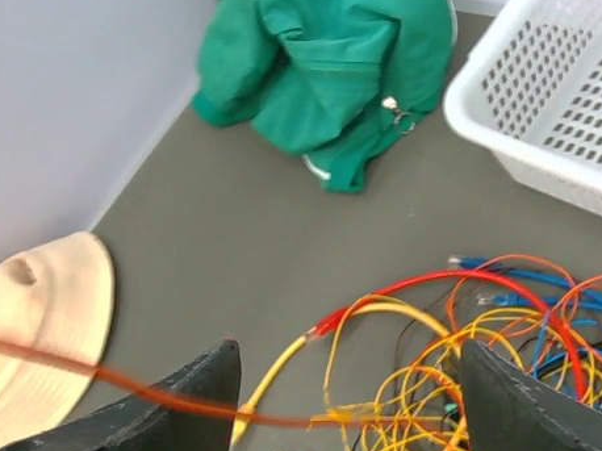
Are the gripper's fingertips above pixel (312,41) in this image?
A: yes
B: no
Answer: B
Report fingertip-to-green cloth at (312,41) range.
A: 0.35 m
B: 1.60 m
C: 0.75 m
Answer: A
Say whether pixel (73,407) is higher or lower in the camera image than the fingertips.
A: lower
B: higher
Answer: A
